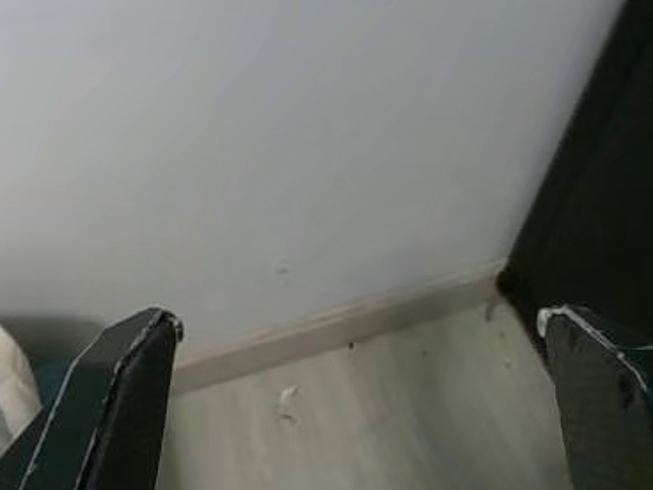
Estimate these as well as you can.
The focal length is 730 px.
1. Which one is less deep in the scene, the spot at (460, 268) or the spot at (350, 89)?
the spot at (350, 89)
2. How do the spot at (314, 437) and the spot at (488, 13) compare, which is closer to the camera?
the spot at (488, 13)
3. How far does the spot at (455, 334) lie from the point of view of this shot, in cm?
90.7 centimetres
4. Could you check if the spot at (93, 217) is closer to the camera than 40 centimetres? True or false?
false
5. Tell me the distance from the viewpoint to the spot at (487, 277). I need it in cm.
87.6 centimetres
